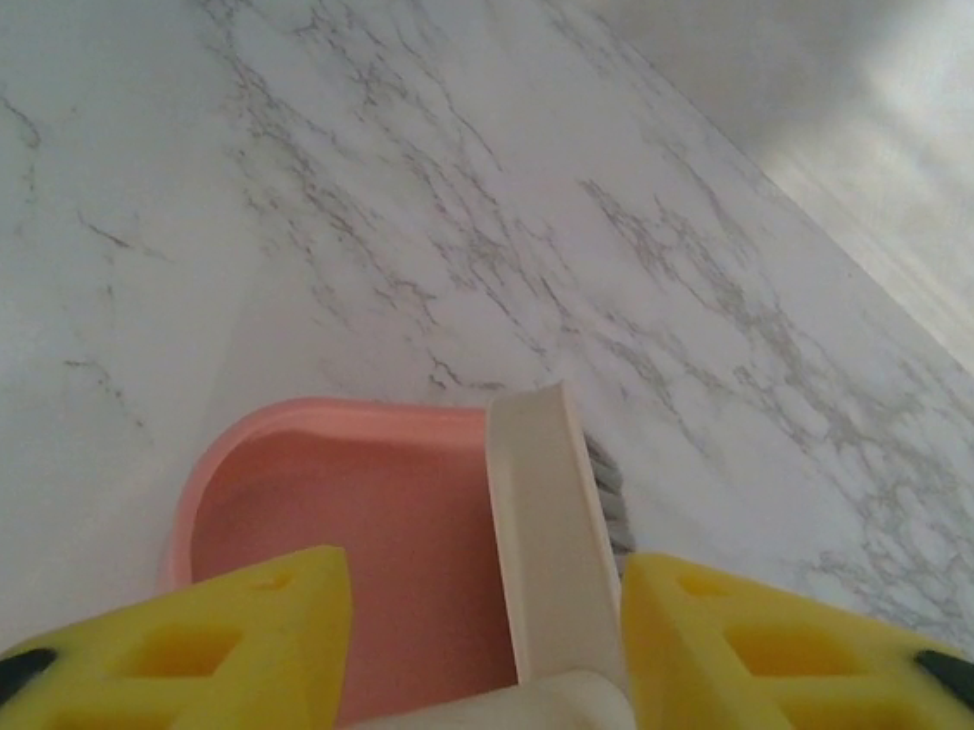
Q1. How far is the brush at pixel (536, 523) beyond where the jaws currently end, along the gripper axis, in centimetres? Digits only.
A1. 5.5

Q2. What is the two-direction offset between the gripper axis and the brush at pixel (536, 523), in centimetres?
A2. right 1.1 and down 3.7

